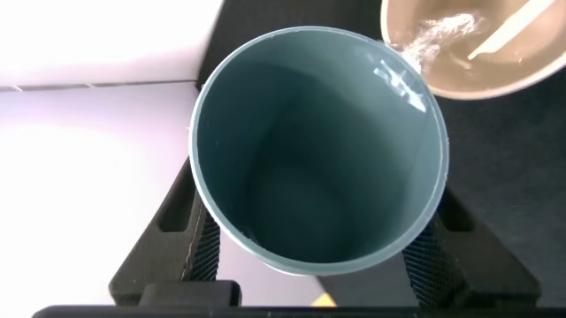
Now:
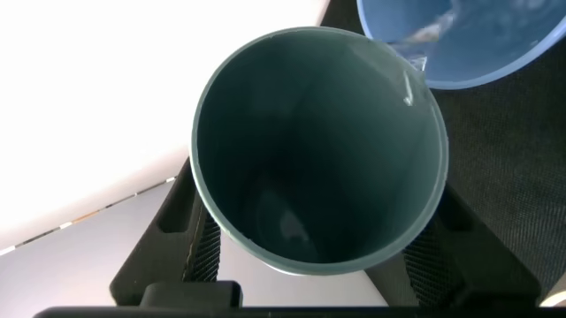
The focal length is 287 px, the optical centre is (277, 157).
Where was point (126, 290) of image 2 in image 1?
on the gripper
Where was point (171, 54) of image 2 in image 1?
out of view
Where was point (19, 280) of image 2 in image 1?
out of view
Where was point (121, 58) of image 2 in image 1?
out of view
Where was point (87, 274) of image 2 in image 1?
out of view
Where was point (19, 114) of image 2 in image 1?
out of view
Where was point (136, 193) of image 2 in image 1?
[23, 89]
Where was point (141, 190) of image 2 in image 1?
[29, 88]
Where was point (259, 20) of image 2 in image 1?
out of view
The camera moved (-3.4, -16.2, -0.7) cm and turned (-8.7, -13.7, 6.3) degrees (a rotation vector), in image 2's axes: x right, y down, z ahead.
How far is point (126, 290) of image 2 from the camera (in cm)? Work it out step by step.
Match in image 1: it moves with the camera, so can't triangulate
Estimated depth ≈ 6.8 cm
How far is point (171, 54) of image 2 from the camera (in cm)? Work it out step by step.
Match in image 1: out of view, so can't triangulate
Estimated depth ≈ 27.3 cm
